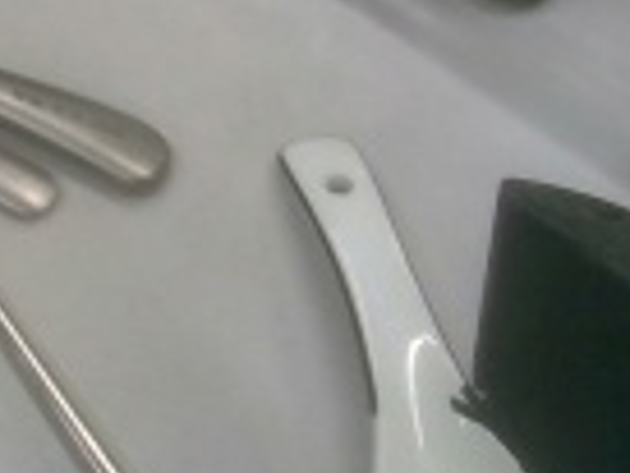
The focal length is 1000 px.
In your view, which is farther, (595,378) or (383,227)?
(383,227)

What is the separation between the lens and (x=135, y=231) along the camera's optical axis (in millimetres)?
217

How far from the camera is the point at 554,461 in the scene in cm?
9.8

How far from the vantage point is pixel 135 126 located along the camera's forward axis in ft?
0.75

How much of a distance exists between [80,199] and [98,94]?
32mm

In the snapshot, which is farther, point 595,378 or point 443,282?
point 443,282

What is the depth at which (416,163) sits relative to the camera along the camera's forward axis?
236 mm

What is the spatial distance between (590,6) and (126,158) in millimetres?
125

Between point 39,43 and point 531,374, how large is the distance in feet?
0.59

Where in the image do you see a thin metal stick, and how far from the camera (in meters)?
[66, 424], 0.191 meters

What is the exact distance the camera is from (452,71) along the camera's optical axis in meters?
0.25

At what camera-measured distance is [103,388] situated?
0.20 meters

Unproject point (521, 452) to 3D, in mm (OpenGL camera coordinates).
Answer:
(18, -20, -102)

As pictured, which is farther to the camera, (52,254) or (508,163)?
(508,163)

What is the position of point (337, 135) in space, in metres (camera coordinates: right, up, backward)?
(0.004, 0.023, -0.237)

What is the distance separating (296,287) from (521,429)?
0.378ft

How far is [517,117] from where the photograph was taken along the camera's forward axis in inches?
9.73

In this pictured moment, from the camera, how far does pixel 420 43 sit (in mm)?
257
